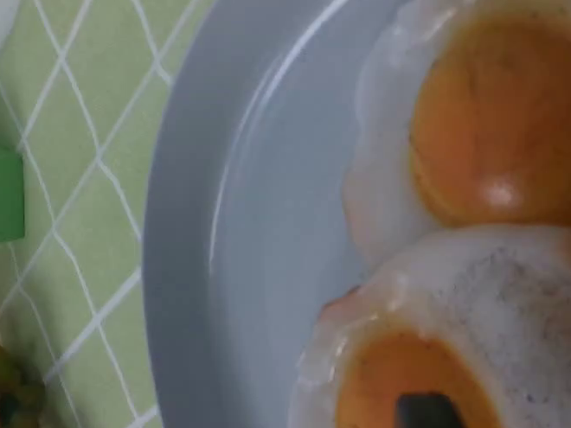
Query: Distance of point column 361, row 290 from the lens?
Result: Approximately 14.6 cm.
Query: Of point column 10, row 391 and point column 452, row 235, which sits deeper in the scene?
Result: That would be point column 10, row 391.
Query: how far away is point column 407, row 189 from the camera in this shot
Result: 14.6 cm, roughly.
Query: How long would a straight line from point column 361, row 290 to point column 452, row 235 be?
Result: About 2.2 cm.
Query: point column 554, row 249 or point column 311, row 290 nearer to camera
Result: I'd say point column 554, row 249.
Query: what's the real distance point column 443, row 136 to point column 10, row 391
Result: Straight line: 24.2 cm.
